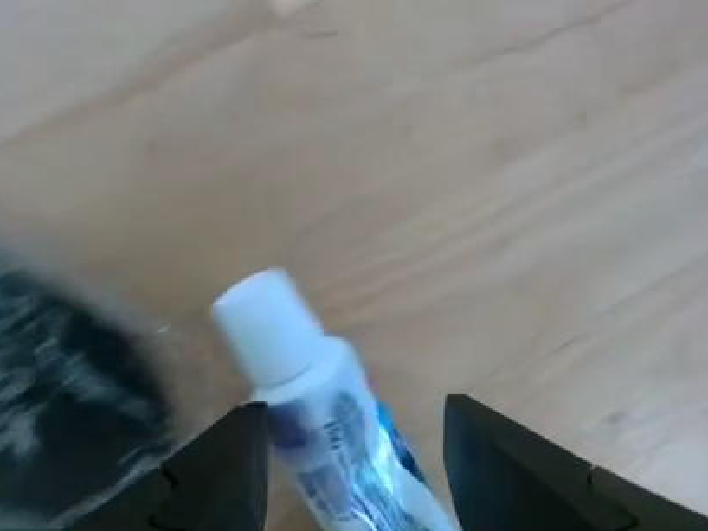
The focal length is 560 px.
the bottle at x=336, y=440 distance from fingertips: 0.8 centimetres.
